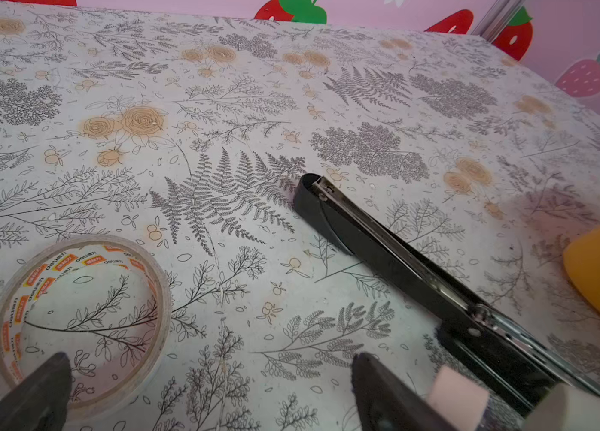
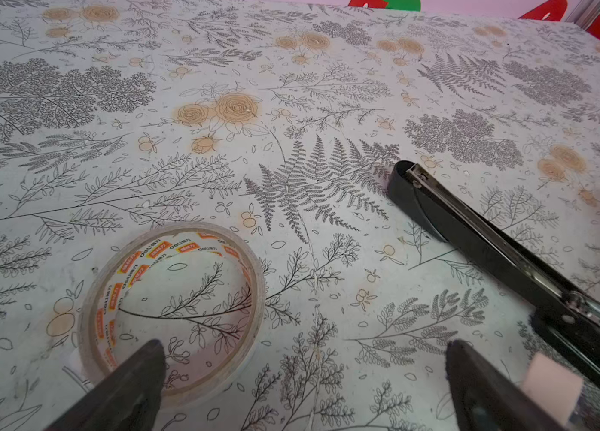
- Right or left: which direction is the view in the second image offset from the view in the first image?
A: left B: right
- A
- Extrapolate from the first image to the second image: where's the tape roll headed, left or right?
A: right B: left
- A
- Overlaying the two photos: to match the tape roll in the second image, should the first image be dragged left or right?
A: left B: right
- B
